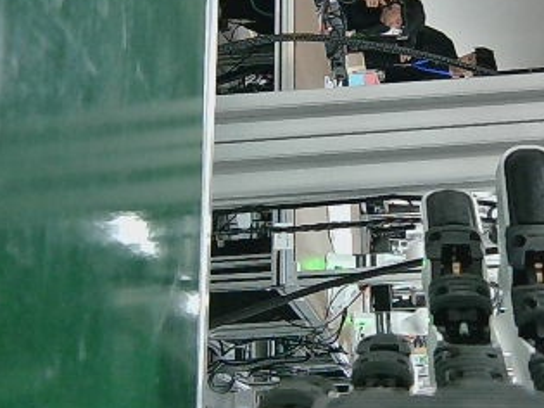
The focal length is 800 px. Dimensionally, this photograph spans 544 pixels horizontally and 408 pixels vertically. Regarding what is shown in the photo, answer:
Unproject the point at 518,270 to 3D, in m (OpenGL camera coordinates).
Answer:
(0.076, -0.021, -0.241)

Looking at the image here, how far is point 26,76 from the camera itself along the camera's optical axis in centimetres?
20.1

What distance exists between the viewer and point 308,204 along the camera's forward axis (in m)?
0.460

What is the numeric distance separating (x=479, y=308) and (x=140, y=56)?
13.9 cm

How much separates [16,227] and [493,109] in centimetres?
31.5

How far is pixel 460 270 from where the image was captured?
24.2 centimetres

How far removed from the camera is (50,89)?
0.697 feet

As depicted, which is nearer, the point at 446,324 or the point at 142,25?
the point at 446,324

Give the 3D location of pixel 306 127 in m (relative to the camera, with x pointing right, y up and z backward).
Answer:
(0.020, 0.044, -0.456)

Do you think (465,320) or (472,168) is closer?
(465,320)

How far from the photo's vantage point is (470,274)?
24.1 centimetres

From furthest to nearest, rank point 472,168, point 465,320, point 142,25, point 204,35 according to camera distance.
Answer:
point 472,168 → point 204,35 → point 142,25 → point 465,320

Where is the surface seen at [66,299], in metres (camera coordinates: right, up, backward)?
(-0.052, -0.025, -0.217)

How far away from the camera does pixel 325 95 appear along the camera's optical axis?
0.461 metres

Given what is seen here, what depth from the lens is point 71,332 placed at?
21.9cm

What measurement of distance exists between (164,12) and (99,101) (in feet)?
0.248

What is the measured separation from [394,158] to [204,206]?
0.142 meters

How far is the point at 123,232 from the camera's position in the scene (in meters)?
0.255

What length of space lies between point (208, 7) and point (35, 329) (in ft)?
0.707

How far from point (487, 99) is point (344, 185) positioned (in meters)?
0.096

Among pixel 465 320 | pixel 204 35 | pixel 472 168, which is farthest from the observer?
pixel 472 168

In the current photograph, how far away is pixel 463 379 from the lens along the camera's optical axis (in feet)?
0.729
